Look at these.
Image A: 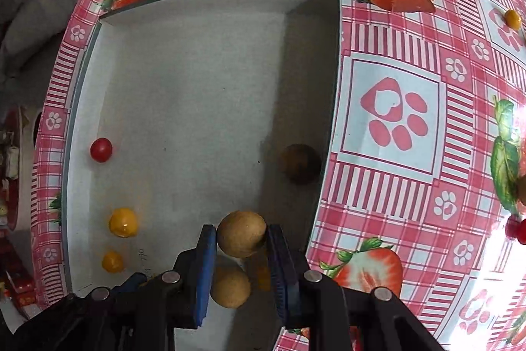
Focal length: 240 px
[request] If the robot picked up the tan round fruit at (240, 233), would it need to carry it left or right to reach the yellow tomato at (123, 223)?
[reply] left
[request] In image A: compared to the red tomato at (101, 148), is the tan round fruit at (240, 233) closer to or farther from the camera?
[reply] closer
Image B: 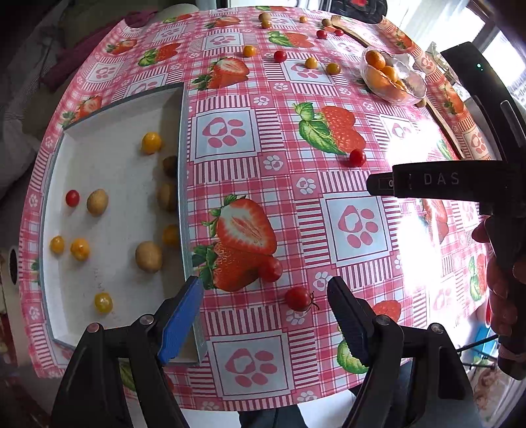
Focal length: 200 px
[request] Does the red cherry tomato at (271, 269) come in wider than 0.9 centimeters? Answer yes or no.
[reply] yes
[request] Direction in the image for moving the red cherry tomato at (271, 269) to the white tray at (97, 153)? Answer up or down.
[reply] up
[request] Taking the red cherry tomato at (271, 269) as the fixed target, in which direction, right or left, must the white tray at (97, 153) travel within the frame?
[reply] right
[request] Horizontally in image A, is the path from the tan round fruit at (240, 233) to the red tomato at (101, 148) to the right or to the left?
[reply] left
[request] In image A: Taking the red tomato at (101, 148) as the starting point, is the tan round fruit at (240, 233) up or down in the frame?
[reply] down
